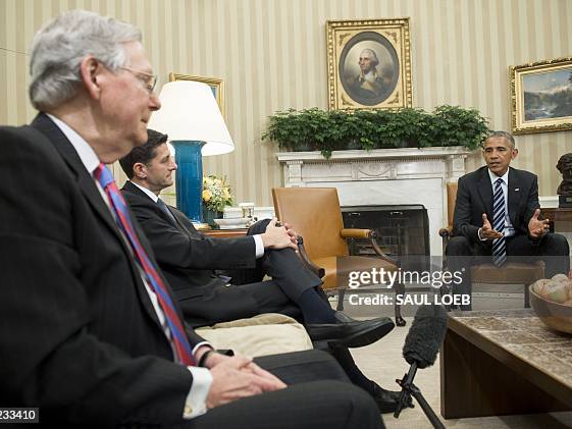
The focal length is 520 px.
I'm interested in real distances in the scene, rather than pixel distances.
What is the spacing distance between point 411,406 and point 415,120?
422cm

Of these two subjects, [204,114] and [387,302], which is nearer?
[204,114]

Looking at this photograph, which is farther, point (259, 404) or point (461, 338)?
point (461, 338)

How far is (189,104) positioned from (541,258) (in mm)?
2830

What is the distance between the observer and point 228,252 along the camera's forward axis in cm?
248

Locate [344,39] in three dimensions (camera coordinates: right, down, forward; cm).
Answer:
(73, -220, 657)

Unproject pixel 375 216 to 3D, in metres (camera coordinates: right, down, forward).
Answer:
(1.13, 0.03, 6.61)

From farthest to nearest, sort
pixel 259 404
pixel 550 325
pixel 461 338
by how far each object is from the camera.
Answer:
pixel 461 338, pixel 550 325, pixel 259 404

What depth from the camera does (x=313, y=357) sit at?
1399 millimetres

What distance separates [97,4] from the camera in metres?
6.41

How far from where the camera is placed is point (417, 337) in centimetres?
202

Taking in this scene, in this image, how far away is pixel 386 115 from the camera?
623 cm

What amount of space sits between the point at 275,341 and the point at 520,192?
125 inches

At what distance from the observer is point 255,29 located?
6.61 metres

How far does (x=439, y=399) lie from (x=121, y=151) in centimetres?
219

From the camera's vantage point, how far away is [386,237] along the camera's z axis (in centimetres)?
658

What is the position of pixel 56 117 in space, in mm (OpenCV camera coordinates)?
(-477, -202, 1083)

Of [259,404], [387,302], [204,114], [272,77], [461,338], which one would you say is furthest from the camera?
[272,77]

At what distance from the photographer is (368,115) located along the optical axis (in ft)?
20.5

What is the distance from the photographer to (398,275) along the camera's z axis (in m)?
4.39

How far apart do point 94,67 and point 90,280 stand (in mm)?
446

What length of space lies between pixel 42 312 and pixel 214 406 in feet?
1.18

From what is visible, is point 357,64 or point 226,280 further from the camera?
point 357,64
